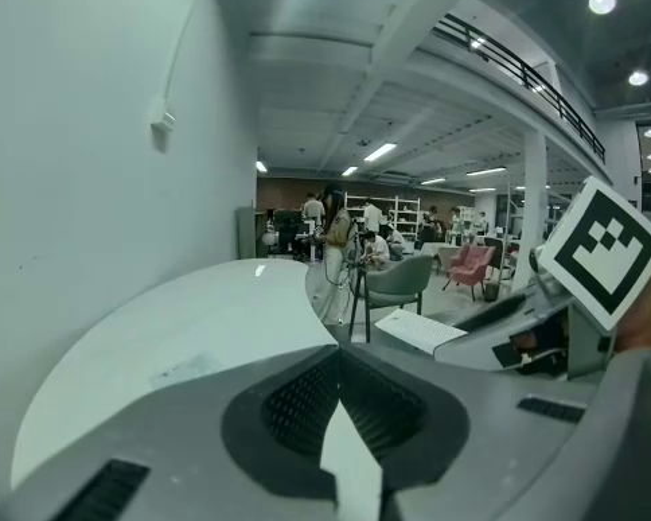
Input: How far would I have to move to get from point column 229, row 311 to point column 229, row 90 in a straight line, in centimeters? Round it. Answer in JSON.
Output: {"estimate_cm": 145}
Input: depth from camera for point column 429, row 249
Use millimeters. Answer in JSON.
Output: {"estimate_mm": 4397}
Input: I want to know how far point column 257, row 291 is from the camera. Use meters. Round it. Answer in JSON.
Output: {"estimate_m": 0.64}
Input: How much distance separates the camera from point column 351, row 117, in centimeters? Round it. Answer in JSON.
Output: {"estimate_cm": 257}
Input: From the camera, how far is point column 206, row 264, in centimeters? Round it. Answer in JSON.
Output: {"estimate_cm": 105}
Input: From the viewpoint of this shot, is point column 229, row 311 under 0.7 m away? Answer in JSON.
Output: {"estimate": true}
